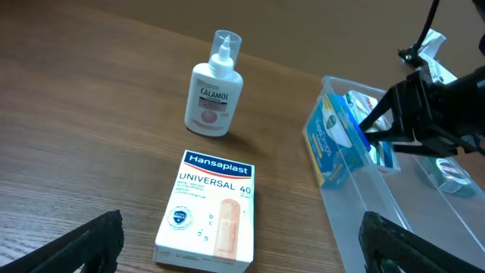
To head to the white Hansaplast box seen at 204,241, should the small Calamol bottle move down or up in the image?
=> down
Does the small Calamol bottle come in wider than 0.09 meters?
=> no
